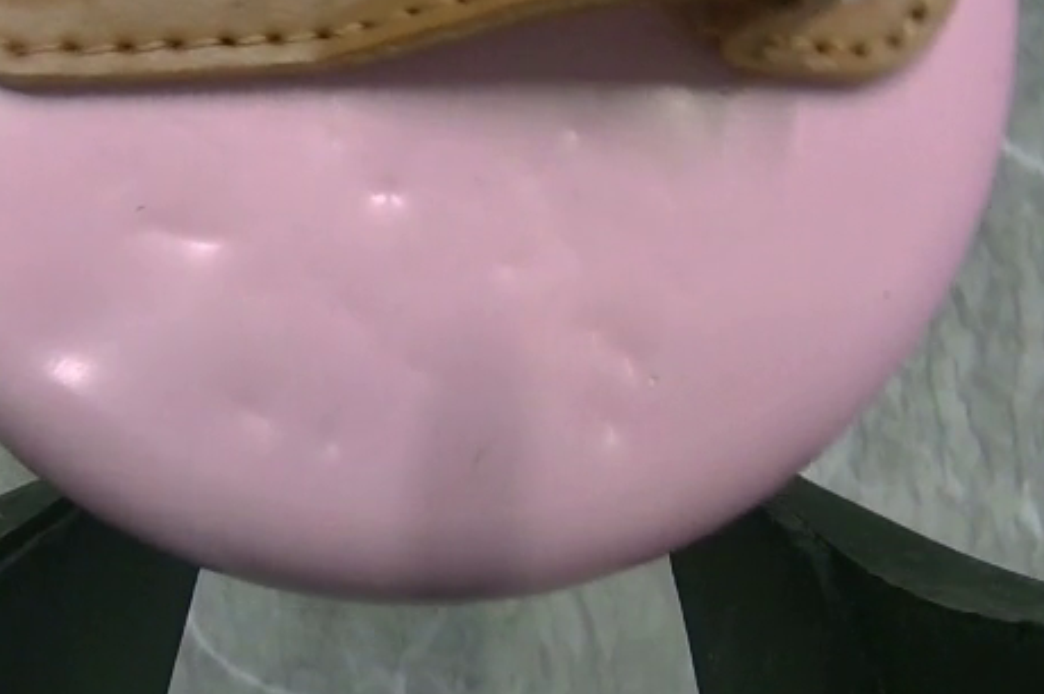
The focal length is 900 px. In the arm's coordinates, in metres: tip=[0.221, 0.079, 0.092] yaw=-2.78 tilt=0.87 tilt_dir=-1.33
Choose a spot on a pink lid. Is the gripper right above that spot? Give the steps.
Pink lid: pixel (405, 275)
Where the gripper would land: (432, 423)
Error right in the image ≈ -0.010 m
Error up in the image ≈ 0.022 m
Image right, in the arm's axes = (cos(yaw), sin(yaw)) = (cos(-2.78), sin(-2.78)) = (-0.935, -0.354)
Image up, in the arm's axes = (-sin(yaw), cos(yaw)) = (0.354, -0.935)
Move = error right * image right + error up * image up = -0.010 * (-0.935, -0.354) + 0.022 * (0.354, -0.935) = (0.017, -0.017) m
Goal = tip + move = (0.221, 0.079) + (0.017, -0.017) = (0.238, 0.062) m
Length of the move = sqrt(0.017^2 + (-0.017)^2) = 0.024 m
Lined up (within 0.02 m)? 0.024 >= 0.02, so no
